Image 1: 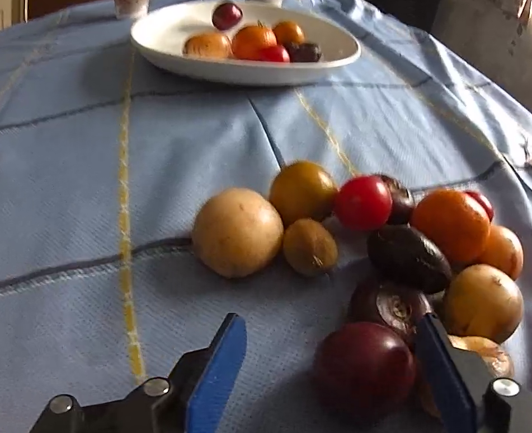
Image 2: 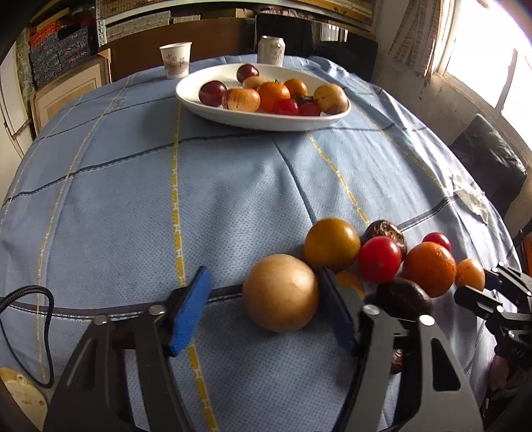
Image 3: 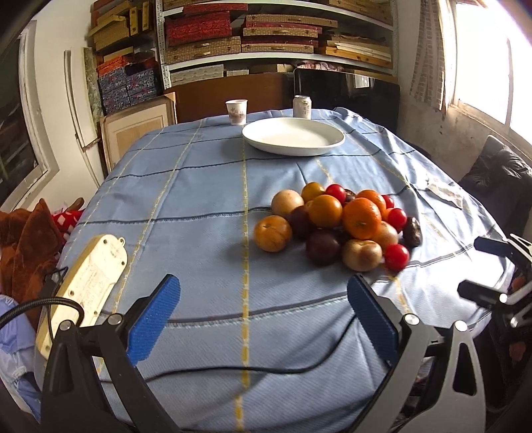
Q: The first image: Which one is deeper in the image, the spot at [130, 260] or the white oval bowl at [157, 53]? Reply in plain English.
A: It would be the white oval bowl at [157, 53].
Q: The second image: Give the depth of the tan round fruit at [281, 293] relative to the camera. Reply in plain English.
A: Approximately 93 millimetres.
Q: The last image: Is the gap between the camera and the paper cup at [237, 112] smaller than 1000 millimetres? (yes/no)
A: yes
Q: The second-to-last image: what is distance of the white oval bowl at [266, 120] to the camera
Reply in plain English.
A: Looks like 187 millimetres.
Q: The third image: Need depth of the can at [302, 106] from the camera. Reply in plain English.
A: About 622 millimetres.
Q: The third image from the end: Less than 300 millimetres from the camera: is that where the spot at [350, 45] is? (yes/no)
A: no
